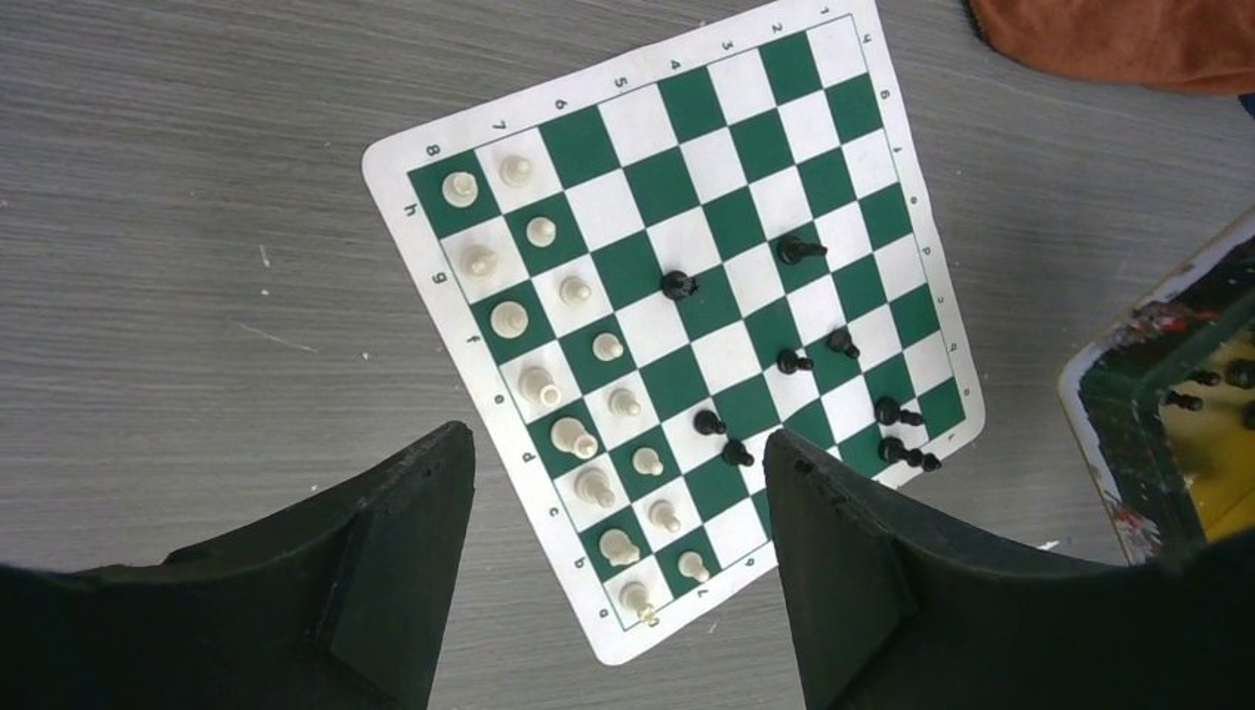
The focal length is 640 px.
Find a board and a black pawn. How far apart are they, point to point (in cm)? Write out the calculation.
Board: pixel (721, 144), depth ≈ 38.4 cm
Black pawn: pixel (795, 250), depth ≈ 39.3 cm
Offset across the image ≈ 7.8 cm
Depth offset = 39.3 − 38.4 = 0.9 cm
Straight-line distance = √(offset across the image² + depth offset²) = √(7.8² + 0.9²) = 7.9 cm
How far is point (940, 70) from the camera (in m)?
0.434
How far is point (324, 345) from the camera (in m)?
0.323
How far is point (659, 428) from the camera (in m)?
0.391
